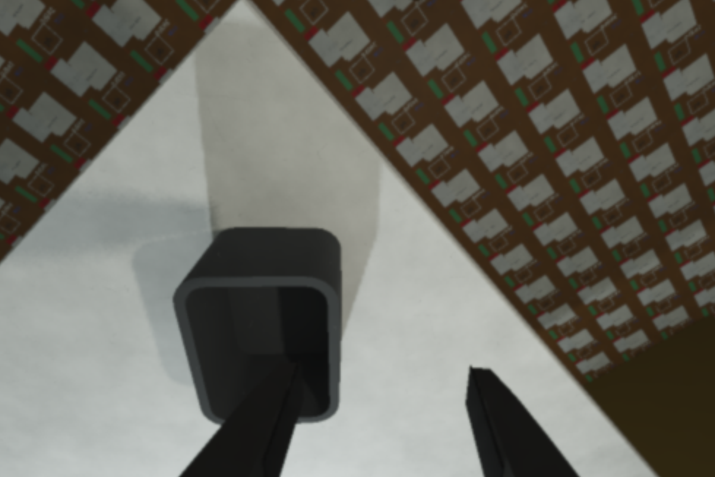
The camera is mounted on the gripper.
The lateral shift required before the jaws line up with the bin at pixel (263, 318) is 11.6 cm to the left.
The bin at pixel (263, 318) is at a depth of 32.0 cm.
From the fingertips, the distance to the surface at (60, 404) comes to 42.8 cm.
